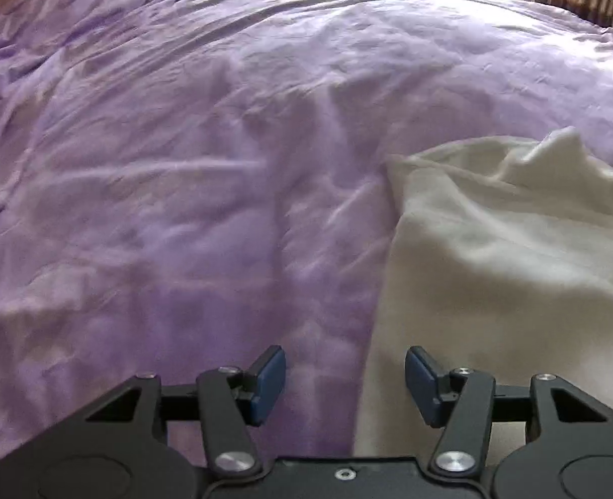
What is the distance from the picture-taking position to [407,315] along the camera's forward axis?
0.588ft

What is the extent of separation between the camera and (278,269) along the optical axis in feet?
0.684

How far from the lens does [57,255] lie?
217 mm

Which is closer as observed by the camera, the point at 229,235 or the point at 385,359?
the point at 385,359

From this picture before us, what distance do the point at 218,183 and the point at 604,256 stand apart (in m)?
0.270

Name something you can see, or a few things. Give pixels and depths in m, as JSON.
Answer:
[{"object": "purple bedsheet", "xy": [162, 160], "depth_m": 0.276}, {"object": "cream garment", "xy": [540, 276], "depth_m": 0.174}]

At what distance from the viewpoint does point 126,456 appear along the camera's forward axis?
58mm

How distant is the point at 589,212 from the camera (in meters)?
0.226

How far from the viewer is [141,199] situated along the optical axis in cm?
24.8

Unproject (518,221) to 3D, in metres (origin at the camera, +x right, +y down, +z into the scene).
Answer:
(0.136, -0.019, 0.219)

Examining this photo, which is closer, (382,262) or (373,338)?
(373,338)

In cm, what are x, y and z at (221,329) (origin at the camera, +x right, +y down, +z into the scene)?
(-4.3, 3.9, 18.4)

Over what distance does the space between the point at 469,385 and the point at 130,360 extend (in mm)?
158

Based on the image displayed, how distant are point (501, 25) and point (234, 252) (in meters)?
0.742

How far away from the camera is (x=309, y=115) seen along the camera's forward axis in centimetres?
30.7

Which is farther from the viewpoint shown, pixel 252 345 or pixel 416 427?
pixel 252 345

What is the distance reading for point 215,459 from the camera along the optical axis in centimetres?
6.1

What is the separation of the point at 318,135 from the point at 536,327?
20.9cm
